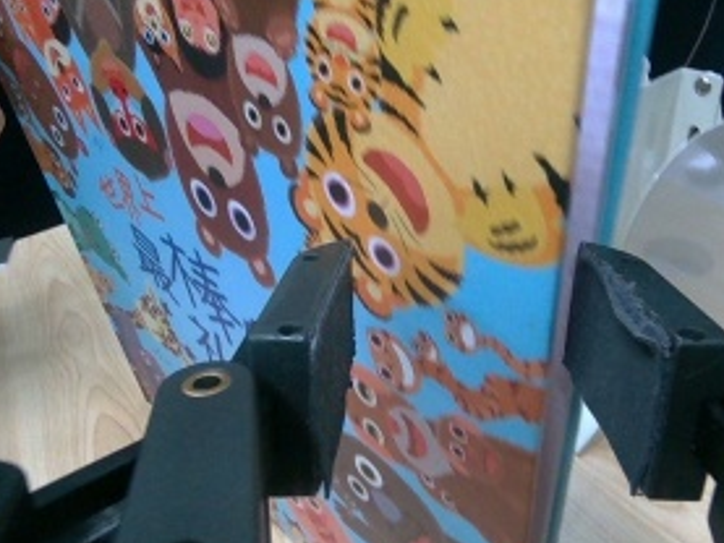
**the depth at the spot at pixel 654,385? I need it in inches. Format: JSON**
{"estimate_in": 2.7}

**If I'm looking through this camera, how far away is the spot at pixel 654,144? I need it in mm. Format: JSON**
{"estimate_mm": 313}

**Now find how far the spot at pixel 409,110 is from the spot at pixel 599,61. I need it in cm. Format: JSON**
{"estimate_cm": 2.9}

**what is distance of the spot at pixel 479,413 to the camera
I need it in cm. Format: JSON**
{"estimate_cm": 10.8}

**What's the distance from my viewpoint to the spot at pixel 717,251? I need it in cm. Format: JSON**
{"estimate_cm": 26.0}

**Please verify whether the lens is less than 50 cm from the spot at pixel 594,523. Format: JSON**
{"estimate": true}

